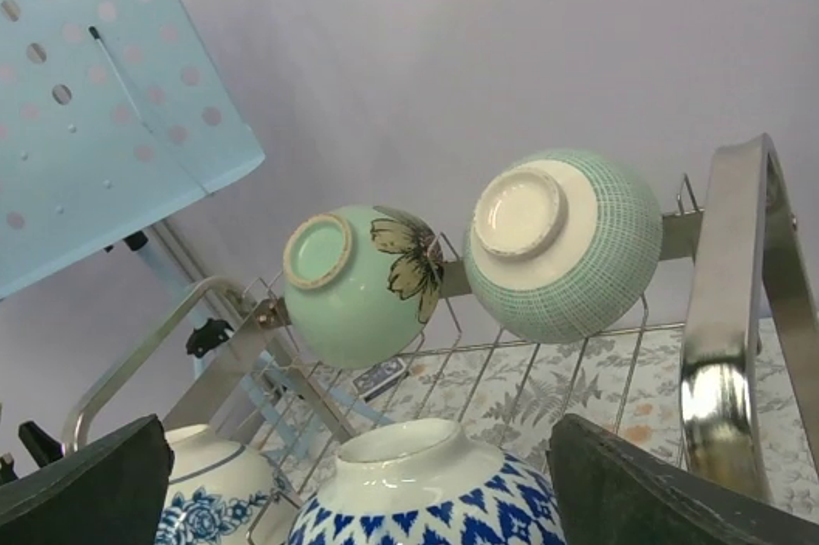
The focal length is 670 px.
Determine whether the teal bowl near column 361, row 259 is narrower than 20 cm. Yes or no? yes
